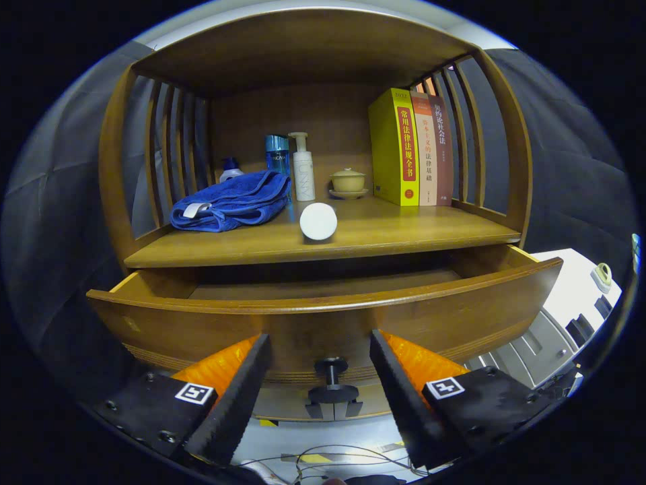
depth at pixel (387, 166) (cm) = 42.5
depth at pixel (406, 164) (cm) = 36.4
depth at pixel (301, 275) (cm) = 40.2
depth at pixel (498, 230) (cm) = 24.1
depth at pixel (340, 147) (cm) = 50.0
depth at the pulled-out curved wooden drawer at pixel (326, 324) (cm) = 13.7
